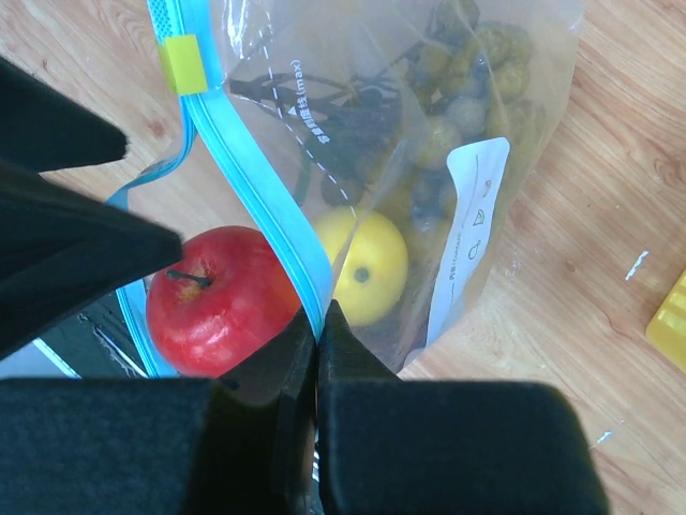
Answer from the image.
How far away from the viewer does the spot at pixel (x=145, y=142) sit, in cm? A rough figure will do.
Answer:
Approximately 38 cm
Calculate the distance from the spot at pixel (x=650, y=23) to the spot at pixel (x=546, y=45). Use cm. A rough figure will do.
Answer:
Approximately 7 cm
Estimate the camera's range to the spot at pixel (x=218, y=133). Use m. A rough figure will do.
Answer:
Approximately 0.11 m
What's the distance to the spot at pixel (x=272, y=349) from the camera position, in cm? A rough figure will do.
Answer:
Approximately 10 cm
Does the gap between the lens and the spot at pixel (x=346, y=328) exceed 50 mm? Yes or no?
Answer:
Yes
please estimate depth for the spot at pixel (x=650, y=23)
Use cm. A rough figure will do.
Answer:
Approximately 30 cm
